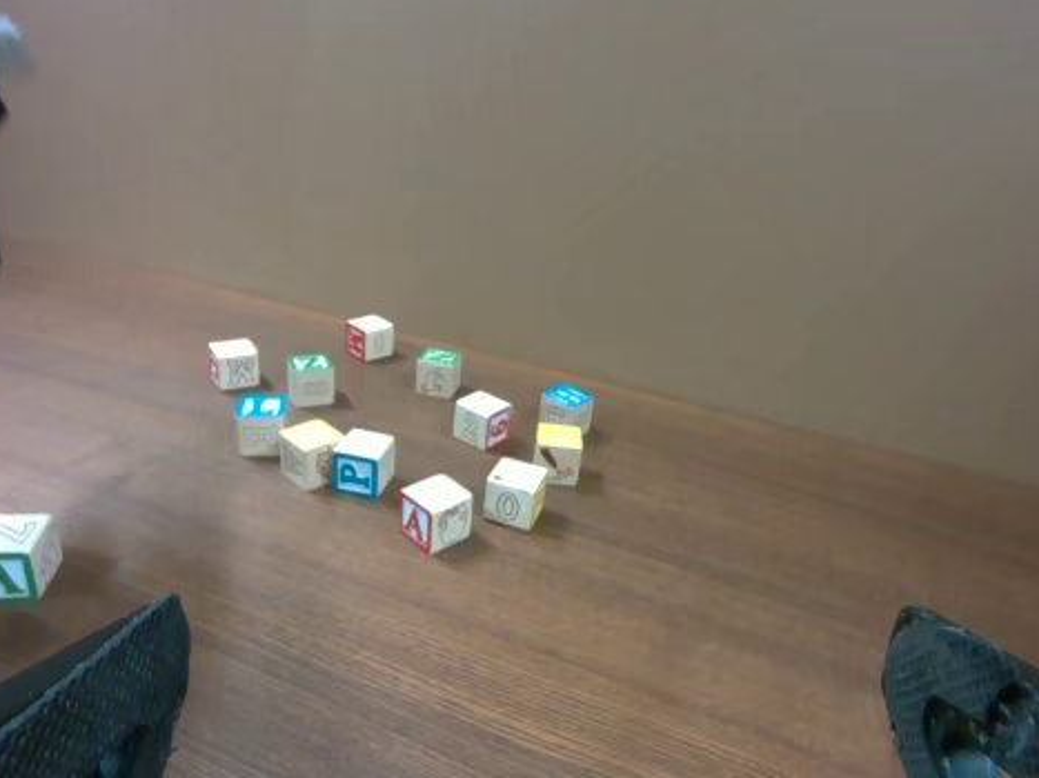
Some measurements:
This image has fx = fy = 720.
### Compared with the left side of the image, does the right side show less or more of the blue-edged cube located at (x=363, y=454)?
less

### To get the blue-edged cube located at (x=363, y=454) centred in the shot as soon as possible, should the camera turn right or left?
left

